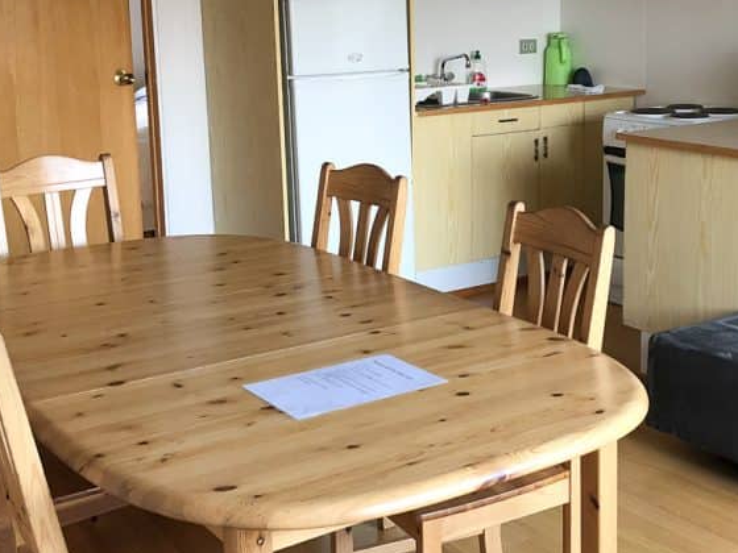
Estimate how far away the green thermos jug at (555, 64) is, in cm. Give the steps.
Endpoints: (558, 31), (558, 89)
Actual size ≈ 31.1 cm
Apparent size = 89 - 31 = 58 px
Focal length ≈ 1140 px
Distance = focal length · actual size / apparent size = 1140 · 31.1 / 58 = 611.3 cm
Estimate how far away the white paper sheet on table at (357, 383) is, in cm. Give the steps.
Endpoints: (245, 388), (444, 379)
Actual size ≈ 35.6 cm
Apparent size = √((444 - 245)² + (388 - 379)²) = 199 px
Distance = focal length · actual size / apparent size = 1140 · 35.6 / 199 = 203.9 cm
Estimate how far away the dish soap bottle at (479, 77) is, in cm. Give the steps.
Endpoints: (479, 50), (477, 103)
Actual size ≈ 26.8 cm
Apparent size = √((479 - 477)² + (103 - 50)²) = 53 px
Distance = focal length · actual size / apparent size = 1140 · 26.8 / 53 = 576.5 cm
